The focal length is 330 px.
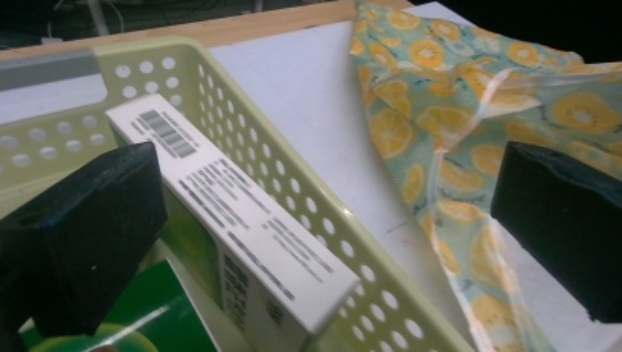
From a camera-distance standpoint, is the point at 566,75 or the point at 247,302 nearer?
the point at 247,302

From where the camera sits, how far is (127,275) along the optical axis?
0.068 meters

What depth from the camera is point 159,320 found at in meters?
0.178

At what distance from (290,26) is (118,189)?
0.444 m

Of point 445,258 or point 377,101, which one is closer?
point 445,258

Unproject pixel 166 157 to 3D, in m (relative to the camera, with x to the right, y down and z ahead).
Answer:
(-0.064, -0.008, 0.147)

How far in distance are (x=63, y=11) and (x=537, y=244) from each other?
68.16 inches

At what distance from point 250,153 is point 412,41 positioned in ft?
1.105

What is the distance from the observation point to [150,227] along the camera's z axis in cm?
7.7

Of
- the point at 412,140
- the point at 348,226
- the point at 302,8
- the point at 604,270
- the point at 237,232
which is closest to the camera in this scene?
the point at 604,270

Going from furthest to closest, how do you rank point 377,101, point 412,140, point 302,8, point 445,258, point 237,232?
point 302,8
point 377,101
point 412,140
point 445,258
point 237,232

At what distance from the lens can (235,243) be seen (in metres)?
0.126

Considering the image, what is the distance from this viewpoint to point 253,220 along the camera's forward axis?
13.4cm

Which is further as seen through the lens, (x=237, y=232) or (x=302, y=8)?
(x=302, y=8)

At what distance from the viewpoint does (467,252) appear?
234 mm

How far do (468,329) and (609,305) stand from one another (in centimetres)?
18.0

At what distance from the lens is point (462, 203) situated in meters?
0.255

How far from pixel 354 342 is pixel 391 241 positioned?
8.4 centimetres

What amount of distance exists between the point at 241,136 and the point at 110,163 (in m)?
0.154

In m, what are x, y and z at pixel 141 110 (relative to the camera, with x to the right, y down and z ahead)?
(-0.084, -0.033, 0.164)

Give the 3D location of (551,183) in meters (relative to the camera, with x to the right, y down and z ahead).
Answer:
(0.050, 0.002, 0.069)

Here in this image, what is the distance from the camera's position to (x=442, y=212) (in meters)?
0.248

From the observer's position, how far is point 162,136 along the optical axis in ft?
0.507
